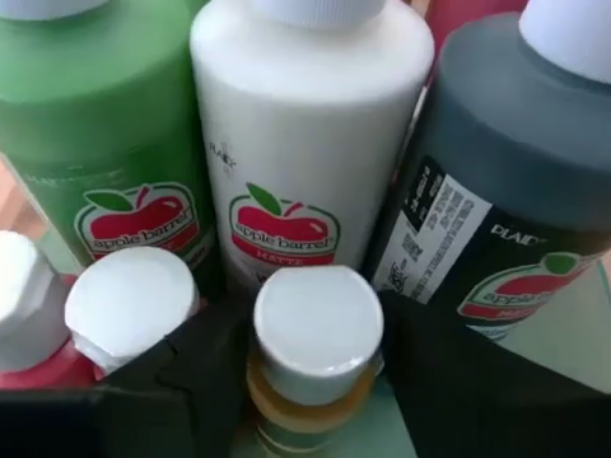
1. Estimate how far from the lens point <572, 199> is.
Maybe 7.5 centimetres.
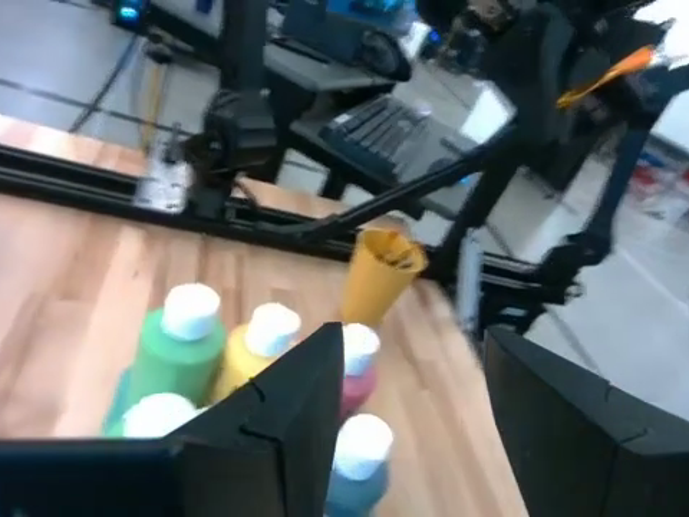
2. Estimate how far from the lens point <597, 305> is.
Maybe 281.1 centimetres.
